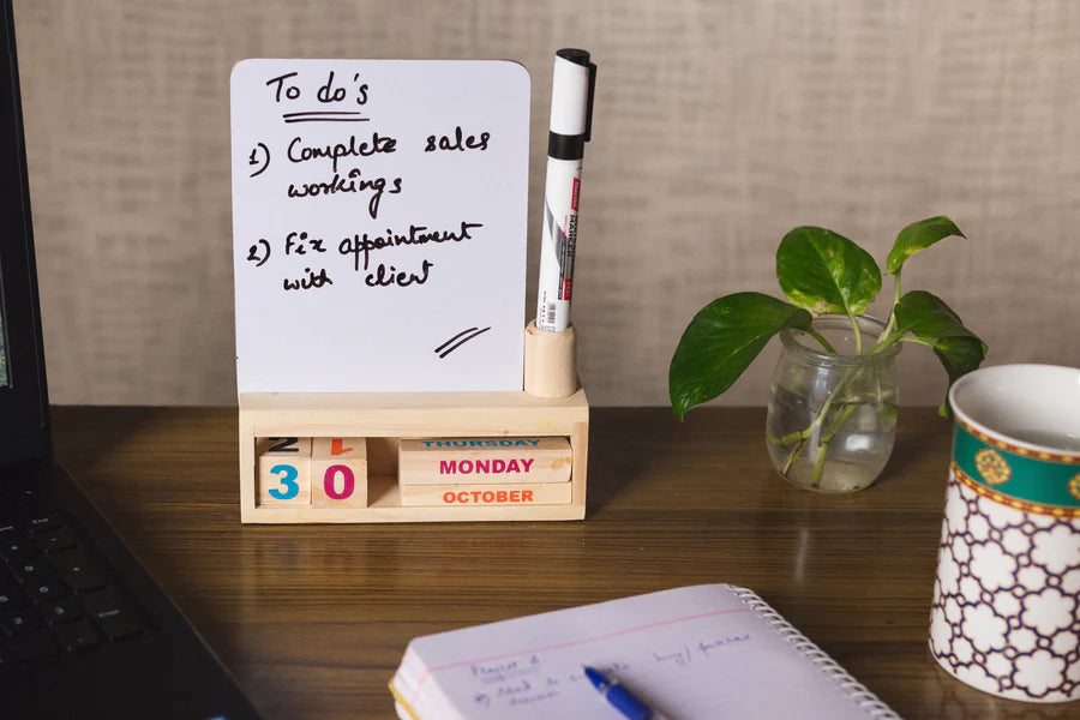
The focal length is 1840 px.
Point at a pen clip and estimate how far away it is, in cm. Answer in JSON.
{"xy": [591, 102], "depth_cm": 79.5}
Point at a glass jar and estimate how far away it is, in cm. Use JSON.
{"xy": [833, 406], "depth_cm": 84.9}
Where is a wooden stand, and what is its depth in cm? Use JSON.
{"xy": [409, 425], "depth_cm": 81.5}
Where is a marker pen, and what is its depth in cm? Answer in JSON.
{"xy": [563, 183], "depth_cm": 80.1}
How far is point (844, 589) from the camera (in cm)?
79.2
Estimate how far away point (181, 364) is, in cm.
112.0
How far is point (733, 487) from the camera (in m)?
0.870
